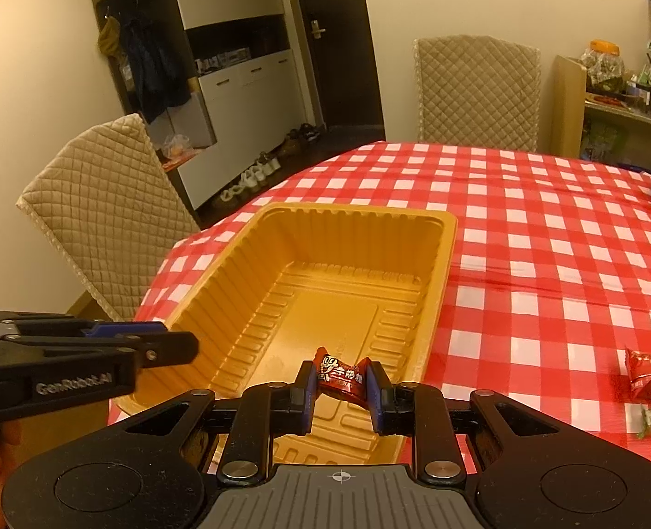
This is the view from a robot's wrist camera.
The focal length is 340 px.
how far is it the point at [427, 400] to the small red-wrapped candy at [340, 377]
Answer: Approximately 2.0 inches
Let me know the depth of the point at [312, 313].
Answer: Approximately 13.3 inches
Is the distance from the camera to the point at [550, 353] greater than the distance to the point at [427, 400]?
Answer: Yes
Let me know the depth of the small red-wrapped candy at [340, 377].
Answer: Approximately 5.1 inches
